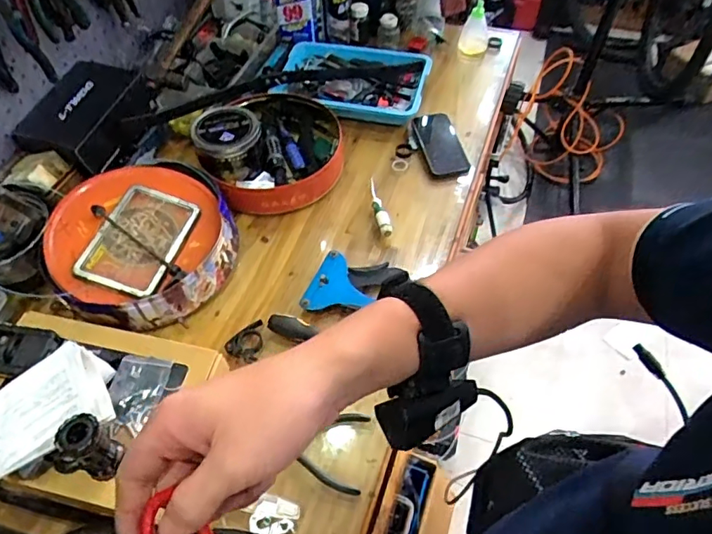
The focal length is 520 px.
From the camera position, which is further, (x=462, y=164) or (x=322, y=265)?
(x=462, y=164)

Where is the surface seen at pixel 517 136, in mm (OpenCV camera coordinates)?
(677, -546, 2164)

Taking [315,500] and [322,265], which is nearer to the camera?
[315,500]

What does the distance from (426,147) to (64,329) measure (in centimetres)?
71.1

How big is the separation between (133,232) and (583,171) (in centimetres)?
204.8

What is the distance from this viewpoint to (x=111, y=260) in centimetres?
79.9

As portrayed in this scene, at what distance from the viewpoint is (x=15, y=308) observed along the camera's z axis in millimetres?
848

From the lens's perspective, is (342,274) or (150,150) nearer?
(342,274)

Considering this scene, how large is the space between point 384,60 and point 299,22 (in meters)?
0.21

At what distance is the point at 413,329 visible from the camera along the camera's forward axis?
1.006 feet

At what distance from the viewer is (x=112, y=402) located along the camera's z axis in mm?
683

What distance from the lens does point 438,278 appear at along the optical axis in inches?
13.14

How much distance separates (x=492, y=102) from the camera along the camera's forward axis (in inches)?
54.76

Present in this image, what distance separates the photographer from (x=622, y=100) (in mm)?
2536

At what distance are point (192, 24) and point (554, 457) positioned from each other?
111.5 centimetres

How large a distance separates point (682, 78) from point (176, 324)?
2.33 m

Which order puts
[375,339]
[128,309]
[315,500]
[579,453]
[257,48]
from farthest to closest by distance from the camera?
1. [257,48]
2. [128,309]
3. [315,500]
4. [579,453]
5. [375,339]

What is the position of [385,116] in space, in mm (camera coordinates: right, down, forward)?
(64, -325, 1114)

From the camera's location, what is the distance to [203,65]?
114.0cm

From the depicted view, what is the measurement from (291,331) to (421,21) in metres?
0.94

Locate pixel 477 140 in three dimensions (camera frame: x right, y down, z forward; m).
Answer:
(0.268, -0.278, 1.141)

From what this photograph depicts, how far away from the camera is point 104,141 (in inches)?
38.19

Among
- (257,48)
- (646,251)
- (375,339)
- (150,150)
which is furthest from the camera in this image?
(257,48)
